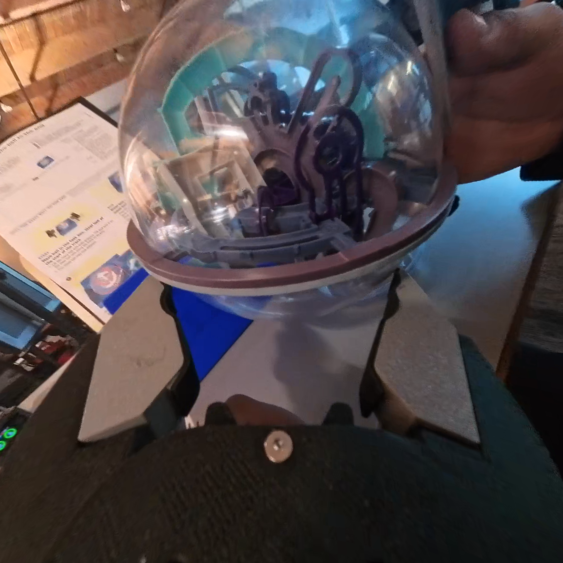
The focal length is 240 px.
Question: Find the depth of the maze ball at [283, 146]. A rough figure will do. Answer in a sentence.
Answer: The range from the camera to the maze ball at [283, 146] is 0.08 m.

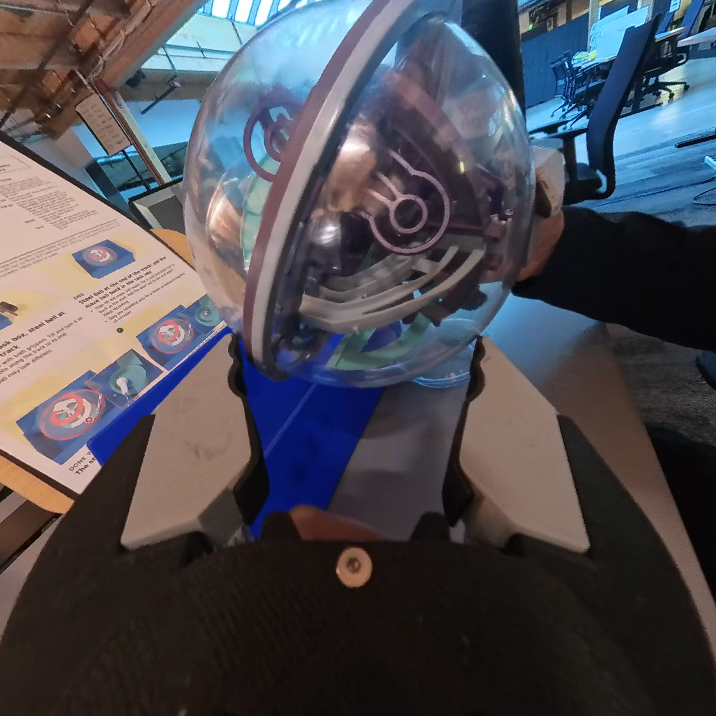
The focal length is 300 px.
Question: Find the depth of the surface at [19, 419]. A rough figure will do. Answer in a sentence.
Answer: The range from the camera to the surface at [19, 419] is 0.28 m.

